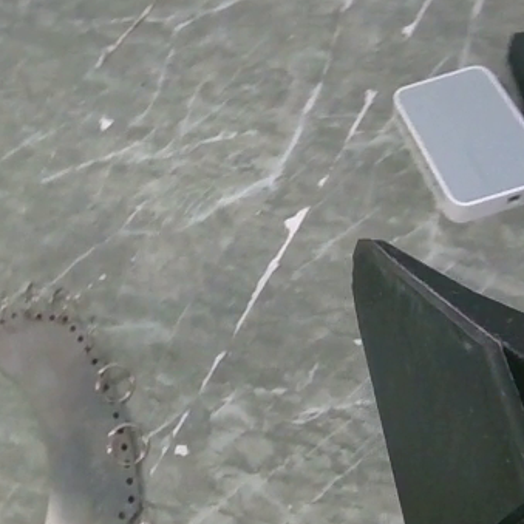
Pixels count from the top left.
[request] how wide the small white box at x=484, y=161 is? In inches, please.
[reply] 3.0 in
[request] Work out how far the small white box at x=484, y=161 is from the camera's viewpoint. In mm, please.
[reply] 428 mm
